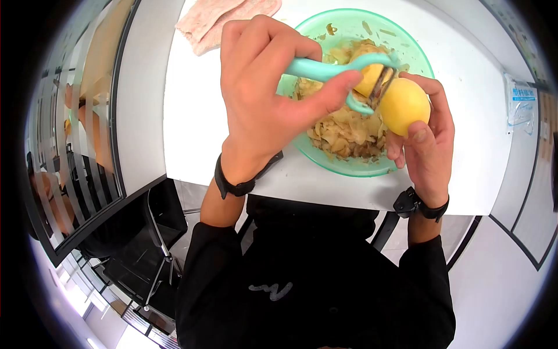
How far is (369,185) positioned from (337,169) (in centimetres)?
12.3

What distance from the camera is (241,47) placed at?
0.332ft

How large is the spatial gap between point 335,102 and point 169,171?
37.6 centimetres

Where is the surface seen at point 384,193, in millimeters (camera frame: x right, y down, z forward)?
(177, 40, 313)

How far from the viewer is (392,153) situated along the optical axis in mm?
156

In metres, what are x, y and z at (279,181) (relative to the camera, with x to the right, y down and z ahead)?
(-0.025, 0.015, 0.319)

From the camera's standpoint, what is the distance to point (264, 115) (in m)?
0.13

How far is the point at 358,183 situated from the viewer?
0.31 meters

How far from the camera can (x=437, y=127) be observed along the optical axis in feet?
0.47

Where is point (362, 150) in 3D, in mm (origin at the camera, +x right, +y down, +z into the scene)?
(98, -32, 239)

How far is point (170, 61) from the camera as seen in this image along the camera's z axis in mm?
243

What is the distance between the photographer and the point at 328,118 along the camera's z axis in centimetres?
23.9

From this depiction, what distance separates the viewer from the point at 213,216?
0.29m

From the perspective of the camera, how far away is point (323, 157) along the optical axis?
0.734 ft
